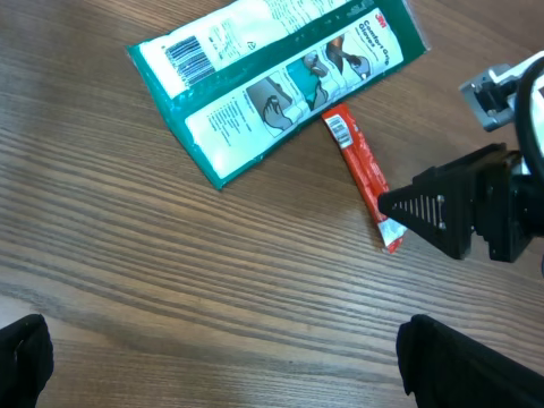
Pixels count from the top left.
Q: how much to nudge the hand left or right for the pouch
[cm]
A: 4.1 cm right, approximately.
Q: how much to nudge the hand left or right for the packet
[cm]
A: 12.8 cm right, approximately.
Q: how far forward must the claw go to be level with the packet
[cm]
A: About 26.7 cm along the axis.
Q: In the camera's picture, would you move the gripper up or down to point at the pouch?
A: Move the hand up.
